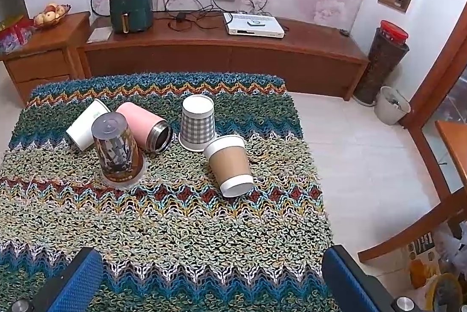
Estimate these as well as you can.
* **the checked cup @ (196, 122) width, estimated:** 0.059 m
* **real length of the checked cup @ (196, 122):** 0.102 m
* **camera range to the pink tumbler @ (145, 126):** 0.430 m
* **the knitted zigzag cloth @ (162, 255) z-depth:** 0.374 m
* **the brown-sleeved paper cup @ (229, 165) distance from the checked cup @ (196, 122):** 0.093 m
